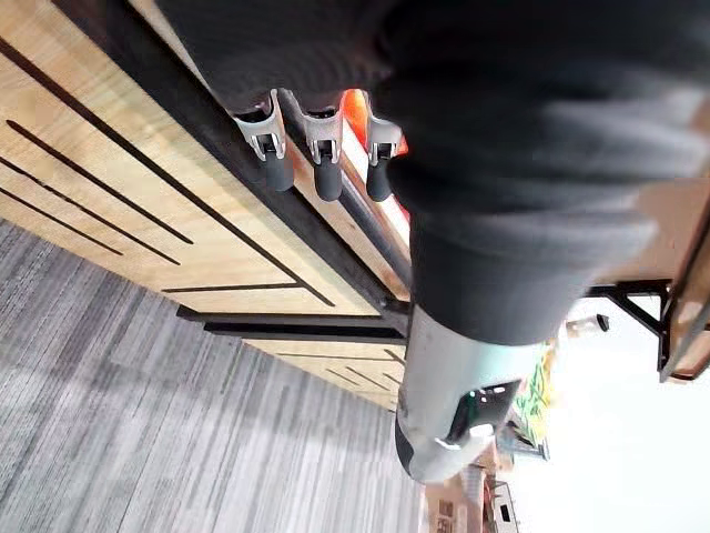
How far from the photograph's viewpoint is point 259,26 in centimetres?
6.6

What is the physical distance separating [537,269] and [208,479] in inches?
39.98

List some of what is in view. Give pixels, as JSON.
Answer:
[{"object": "grey floor", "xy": [134, 368]}, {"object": "produce stand", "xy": [112, 189]}]

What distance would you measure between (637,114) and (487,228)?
0.027m

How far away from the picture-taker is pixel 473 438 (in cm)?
10.0

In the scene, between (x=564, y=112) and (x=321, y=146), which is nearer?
(x=564, y=112)

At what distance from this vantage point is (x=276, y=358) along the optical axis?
1.059 metres

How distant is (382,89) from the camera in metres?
0.069

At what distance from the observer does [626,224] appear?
0.062 m

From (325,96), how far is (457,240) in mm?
84

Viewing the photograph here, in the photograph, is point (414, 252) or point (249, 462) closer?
point (414, 252)

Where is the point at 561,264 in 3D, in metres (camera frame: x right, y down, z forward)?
(0.038, -0.002, 0.066)

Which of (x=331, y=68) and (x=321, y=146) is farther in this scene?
(x=321, y=146)

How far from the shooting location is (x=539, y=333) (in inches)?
3.12

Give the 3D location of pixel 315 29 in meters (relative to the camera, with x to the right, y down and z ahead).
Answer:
(-0.009, -0.047, 0.064)

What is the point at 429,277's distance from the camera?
0.081 metres

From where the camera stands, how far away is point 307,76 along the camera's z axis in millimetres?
78
